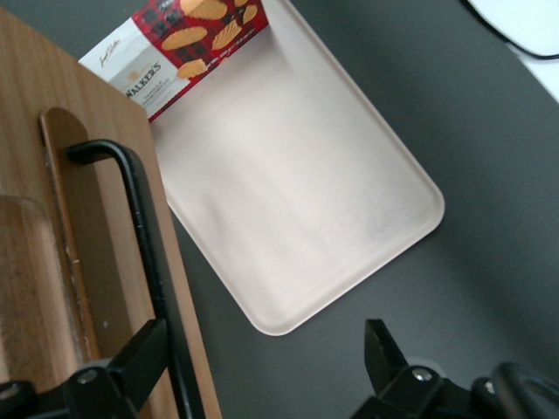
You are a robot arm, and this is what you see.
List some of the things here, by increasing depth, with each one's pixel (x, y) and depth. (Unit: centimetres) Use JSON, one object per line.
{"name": "wooden cabinet", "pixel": [74, 290], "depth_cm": 14.5}
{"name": "red shortbread box", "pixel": [166, 47], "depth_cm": 34.9}
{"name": "white rectangular tray", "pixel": [295, 190], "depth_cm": 40.9}

